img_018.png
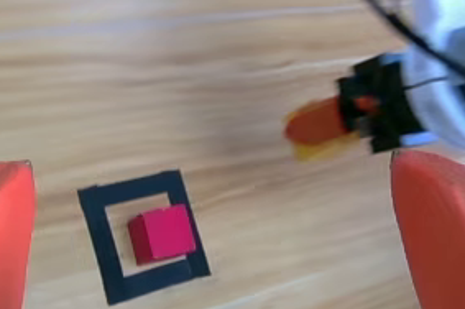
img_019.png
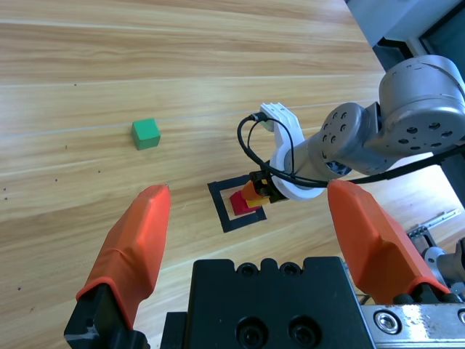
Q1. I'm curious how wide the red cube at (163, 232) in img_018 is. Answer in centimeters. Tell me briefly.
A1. Something like 5.2cm.

